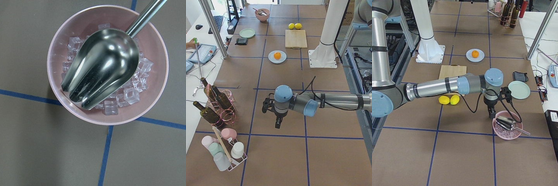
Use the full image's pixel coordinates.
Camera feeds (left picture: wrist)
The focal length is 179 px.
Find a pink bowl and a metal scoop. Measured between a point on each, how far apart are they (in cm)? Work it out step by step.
Pink bowl: at (64, 34), depth ≈ 32.1 cm
Metal scoop: at (102, 69), depth ≈ 30.9 cm
Difference in the image plane ≈ 9.2 cm
Depth difference = 32.1 - 30.9 = 1.2 cm
Straight-line distance = sqrt(difference in the image plane^2 + depth difference^2) = sqrt(9.2^2 + 1.2^2) = 9.3 cm
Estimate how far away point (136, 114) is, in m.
0.298
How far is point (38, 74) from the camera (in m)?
0.392
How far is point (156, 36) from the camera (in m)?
0.306
